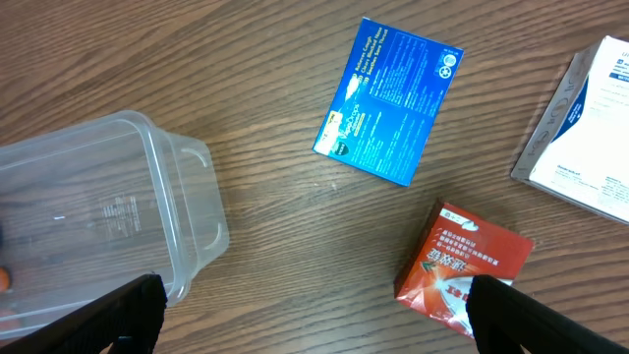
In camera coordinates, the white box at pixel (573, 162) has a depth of 22.1 centimeters.
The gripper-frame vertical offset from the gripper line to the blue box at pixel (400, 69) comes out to 4.4 centimeters up.
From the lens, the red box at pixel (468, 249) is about 23.9 centimeters away.
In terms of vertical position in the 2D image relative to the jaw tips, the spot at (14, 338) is further down.
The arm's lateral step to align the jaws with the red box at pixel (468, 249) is 11.7 centimeters to the right.
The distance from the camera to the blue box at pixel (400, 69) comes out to 24.6 centimeters.
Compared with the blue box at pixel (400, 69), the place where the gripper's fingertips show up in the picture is lower.
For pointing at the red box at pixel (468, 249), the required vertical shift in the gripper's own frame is down.
